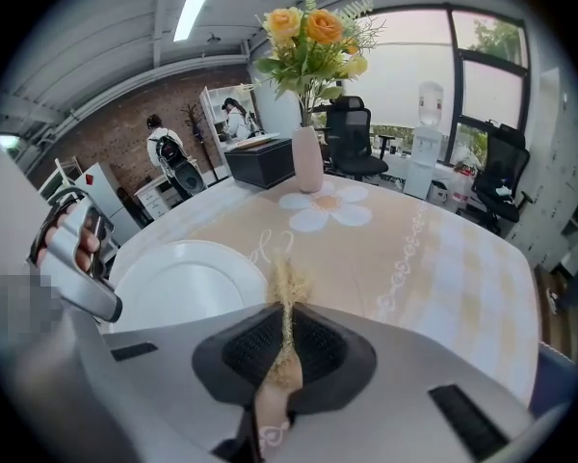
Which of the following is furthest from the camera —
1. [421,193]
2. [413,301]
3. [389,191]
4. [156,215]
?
[156,215]

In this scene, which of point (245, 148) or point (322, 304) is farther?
point (245, 148)

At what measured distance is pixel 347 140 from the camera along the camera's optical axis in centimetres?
141.9

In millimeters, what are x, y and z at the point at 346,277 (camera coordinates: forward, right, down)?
(146, 61, 49)

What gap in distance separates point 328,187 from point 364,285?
22.4 centimetres

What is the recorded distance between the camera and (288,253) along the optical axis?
0.613 ft

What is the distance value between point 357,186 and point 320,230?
0.16 m

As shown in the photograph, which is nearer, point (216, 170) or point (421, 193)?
point (421, 193)

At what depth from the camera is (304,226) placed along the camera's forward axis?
0.22 m

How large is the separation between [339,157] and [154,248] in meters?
1.69

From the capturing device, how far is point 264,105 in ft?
8.27

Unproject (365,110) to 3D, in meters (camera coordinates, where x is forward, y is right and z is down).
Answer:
(1.249, 0.860, -1.367)

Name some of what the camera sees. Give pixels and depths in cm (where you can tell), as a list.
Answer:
- runner (391,242): 16.6 cm
- flower-shaped mat (324,202): 26.1 cm
- scrubber (287,289)

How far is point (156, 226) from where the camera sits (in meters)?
0.34

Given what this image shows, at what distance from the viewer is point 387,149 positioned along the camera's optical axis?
1641mm

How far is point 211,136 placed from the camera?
236.0cm

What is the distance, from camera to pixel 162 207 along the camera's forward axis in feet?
6.60

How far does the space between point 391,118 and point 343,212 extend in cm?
241.8
